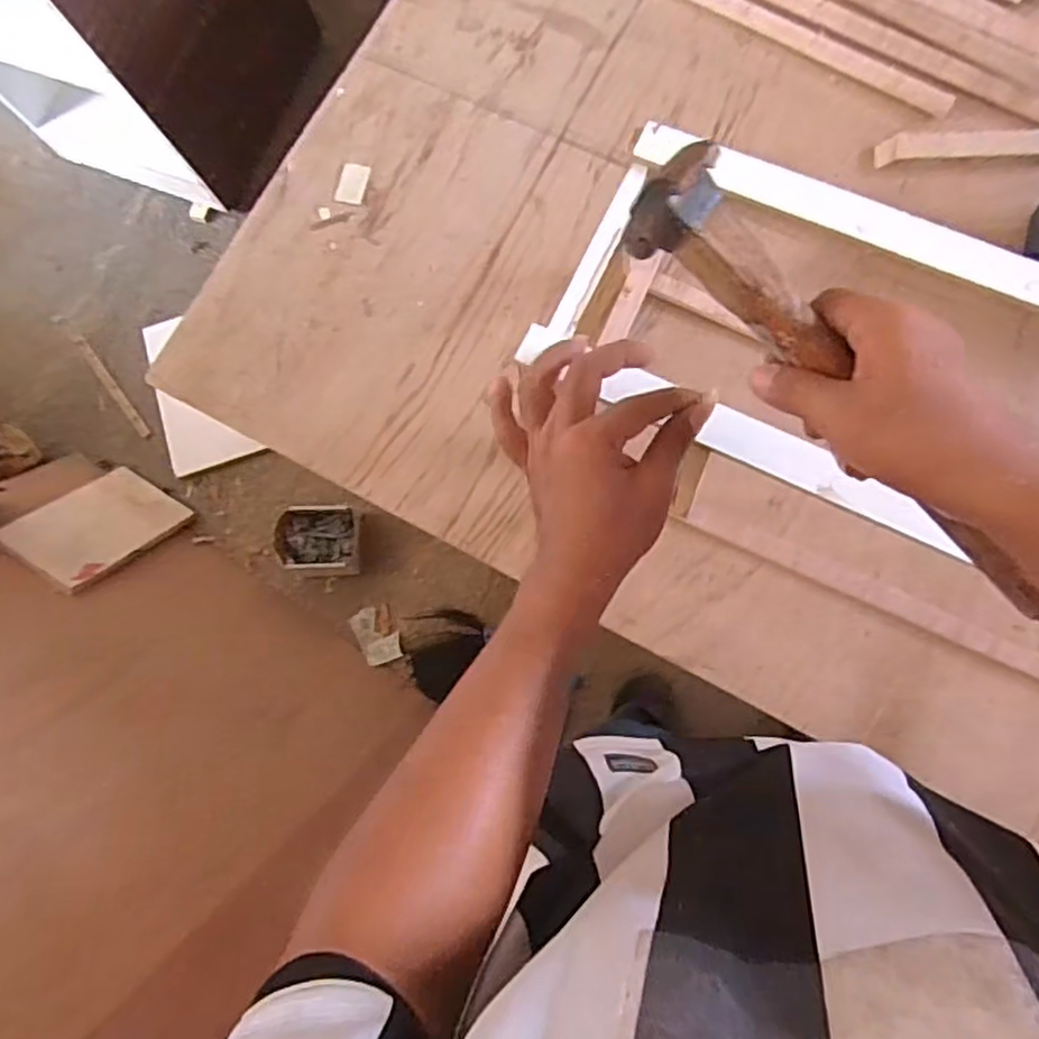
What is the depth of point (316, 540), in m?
1.51
